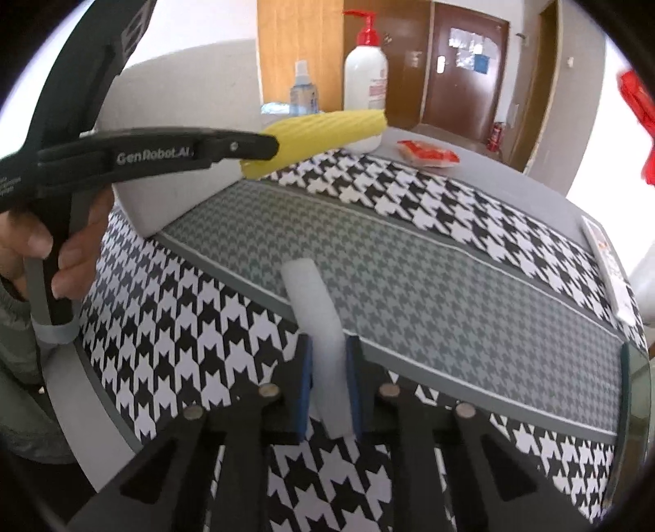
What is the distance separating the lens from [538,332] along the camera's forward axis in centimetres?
13.0

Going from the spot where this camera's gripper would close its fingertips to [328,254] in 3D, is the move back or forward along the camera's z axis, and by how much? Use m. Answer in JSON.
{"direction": "forward", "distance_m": 0.048}

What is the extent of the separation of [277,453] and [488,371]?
0.124 meters

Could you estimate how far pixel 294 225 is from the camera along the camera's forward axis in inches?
7.84

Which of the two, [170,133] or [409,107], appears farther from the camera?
[409,107]

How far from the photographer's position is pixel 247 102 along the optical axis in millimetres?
188

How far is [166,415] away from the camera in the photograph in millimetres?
102

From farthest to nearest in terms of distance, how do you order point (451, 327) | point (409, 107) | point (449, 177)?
point (409, 107)
point (449, 177)
point (451, 327)

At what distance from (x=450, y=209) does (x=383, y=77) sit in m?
0.185

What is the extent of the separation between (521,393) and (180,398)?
19.8 cm

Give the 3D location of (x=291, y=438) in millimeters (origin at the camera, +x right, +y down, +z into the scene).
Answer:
(-11, 47, 63)

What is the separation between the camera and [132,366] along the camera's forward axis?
117 millimetres

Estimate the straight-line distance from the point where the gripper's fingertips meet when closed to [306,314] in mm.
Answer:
22

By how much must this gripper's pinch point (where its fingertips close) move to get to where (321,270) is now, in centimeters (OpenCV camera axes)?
(-0.5, -4.2, 3.8)

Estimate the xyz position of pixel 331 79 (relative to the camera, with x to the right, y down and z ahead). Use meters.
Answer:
(0.020, -1.090, 1.051)

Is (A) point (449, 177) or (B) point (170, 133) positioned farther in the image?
(A) point (449, 177)

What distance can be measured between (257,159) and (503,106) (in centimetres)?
379.9

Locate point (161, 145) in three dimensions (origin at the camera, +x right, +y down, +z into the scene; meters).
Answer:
(-0.065, -0.052, 0.071)

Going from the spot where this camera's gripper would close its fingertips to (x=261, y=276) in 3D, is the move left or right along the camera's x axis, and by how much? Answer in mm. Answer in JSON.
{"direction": "left", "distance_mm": 46}

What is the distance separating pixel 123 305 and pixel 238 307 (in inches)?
4.09

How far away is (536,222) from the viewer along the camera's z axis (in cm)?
21.7

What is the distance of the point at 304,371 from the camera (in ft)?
0.294

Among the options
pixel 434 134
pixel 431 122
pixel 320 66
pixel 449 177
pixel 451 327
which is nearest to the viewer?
pixel 451 327

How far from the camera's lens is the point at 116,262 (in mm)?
178

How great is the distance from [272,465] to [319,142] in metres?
0.197

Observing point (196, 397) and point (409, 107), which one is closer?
point (196, 397)

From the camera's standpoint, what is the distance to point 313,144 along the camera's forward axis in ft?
0.524
